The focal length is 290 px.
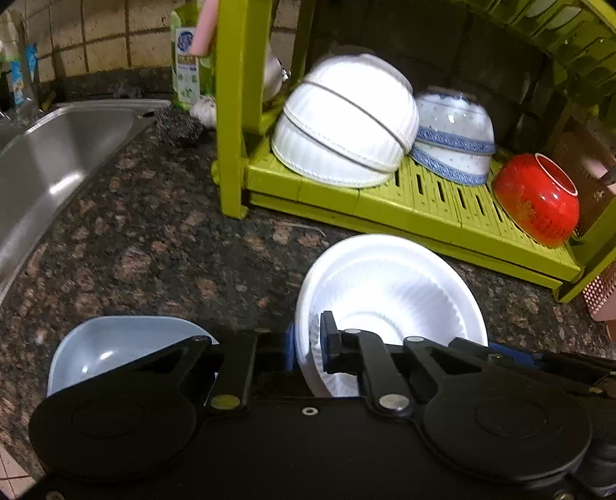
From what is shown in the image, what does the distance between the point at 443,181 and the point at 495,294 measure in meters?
0.13

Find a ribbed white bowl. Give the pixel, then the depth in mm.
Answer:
(389, 296), 192 mm

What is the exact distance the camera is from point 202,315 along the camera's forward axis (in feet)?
0.65

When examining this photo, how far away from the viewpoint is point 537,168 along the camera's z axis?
0.22 meters

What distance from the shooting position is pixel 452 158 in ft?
0.84

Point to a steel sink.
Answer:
(58, 154)

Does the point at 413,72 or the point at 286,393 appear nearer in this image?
the point at 286,393

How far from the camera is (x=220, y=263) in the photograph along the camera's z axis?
22.8cm

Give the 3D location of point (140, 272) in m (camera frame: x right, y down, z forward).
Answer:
(-0.142, 0.018, 0.208)

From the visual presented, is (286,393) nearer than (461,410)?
No

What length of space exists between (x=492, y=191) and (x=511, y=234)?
0.07m

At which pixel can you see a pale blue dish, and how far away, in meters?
(116, 354), 0.147 meters

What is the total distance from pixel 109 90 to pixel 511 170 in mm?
709

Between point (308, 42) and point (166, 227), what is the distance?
29.0 cm

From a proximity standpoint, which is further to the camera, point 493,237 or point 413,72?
point 413,72

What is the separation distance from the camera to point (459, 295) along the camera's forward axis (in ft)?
0.56

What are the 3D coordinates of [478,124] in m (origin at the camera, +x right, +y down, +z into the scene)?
(0.171, -0.129, 0.238)

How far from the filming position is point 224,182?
0.736 ft

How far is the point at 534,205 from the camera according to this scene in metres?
0.22

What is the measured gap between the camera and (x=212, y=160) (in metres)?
0.31
